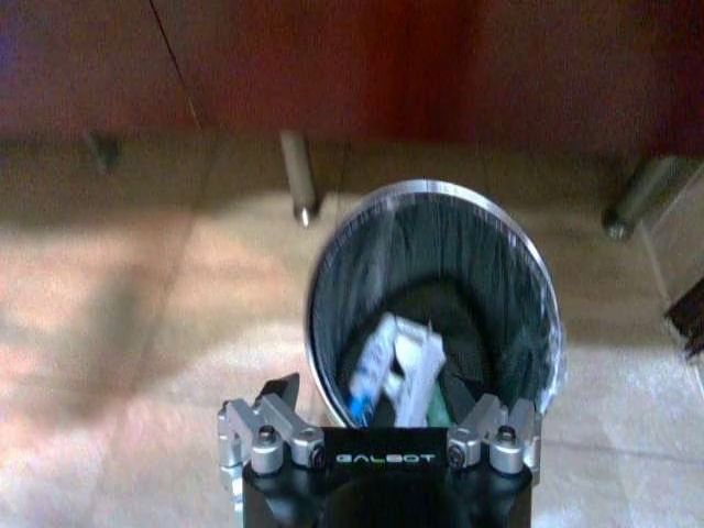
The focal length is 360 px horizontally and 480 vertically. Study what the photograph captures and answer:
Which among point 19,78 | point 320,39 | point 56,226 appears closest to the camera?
point 320,39

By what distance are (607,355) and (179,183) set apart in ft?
2.84

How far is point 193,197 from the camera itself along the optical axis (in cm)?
77.7

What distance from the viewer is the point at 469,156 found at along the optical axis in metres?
0.78

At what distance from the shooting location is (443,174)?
2.514 feet

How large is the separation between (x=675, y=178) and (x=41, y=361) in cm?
110.7

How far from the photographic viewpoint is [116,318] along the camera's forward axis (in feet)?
2.17

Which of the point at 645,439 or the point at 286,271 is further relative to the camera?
the point at 286,271

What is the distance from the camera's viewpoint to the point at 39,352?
63.9 centimetres

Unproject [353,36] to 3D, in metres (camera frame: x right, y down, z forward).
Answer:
(-0.001, -0.220, 0.447)

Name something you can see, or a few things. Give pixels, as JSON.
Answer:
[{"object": "round black shiny-rimmed trash bin", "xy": [526, 256]}]

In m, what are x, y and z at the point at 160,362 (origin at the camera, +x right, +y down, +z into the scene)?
(-0.338, 0.119, 0.621)

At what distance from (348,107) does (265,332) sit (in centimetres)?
32.1

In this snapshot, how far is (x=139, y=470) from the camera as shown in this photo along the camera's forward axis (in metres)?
0.55

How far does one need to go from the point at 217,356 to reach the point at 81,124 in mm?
364

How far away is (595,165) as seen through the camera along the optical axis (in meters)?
0.75

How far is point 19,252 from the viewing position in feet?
2.44

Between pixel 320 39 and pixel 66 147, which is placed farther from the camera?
pixel 66 147
